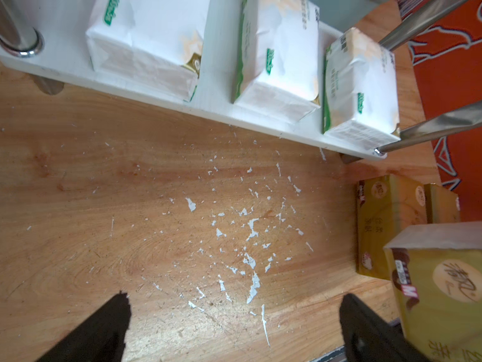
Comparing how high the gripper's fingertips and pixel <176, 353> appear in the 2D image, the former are higher.
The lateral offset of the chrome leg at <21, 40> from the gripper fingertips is 17.1 cm left.
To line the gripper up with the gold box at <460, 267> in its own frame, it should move 15.4 cm right and 2.3 cm down.
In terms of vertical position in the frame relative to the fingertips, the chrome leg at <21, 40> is further up.
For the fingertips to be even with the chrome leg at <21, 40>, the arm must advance 14.1 cm.
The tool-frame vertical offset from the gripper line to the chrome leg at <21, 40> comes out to 10.8 cm up.
